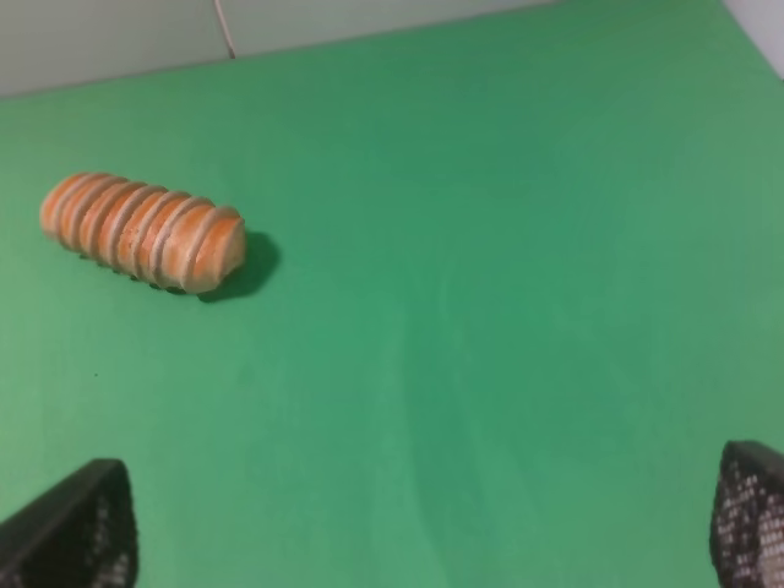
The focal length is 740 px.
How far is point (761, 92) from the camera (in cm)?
53.5
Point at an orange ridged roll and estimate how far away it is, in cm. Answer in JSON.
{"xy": [169, 239], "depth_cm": 44.3}
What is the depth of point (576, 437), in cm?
37.5
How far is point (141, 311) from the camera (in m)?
0.462
